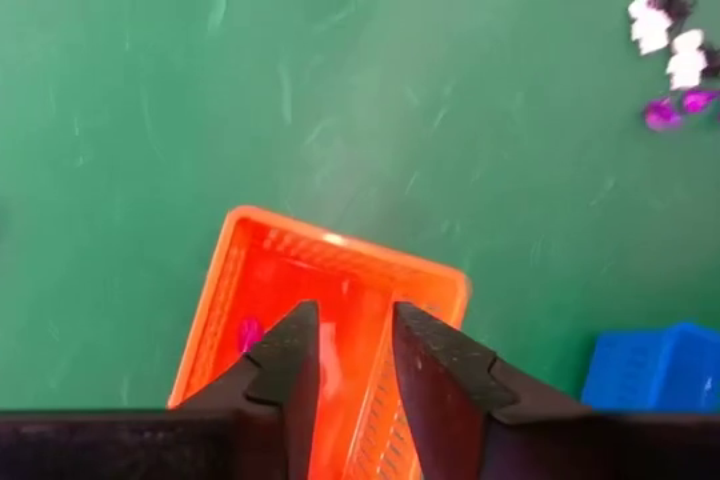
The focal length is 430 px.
the black spider at pixel (716,54) sideways distance from gripper: right 10.1 inches
Hand cam up/down from the gripper's centerline for the black spider at pixel (716,54): up
the orange tray at pixel (283,262) along-axis offset from fingertips: 4.7 inches
the black spider at pixel (716,54) distance along gripper axis: 8.6 inches
the orange tray at pixel (283,262) L/R of the fingertips: left
